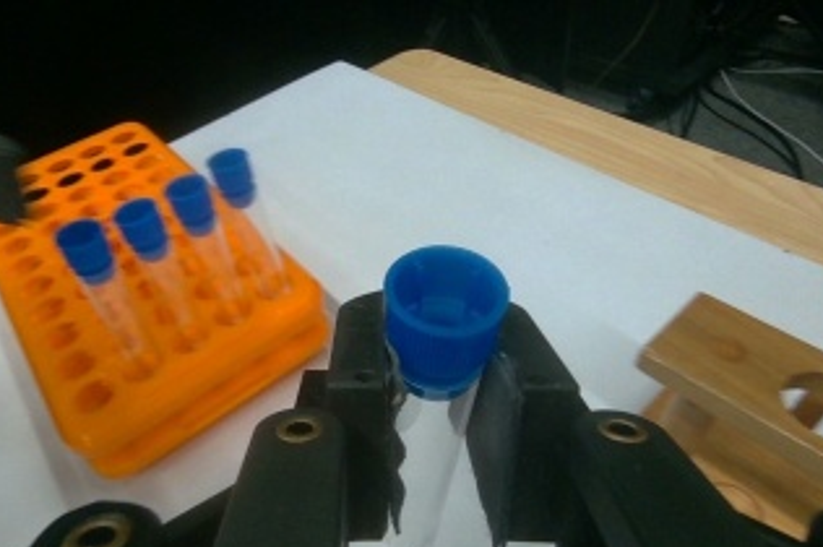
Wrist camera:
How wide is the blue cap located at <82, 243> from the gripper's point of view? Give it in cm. ~1.3 centimetres
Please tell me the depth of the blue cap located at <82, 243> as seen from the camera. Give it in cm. ~18.6 centimetres
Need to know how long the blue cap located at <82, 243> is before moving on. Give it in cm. ~2.2 centimetres
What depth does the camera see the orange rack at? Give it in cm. ~22.4 centimetres
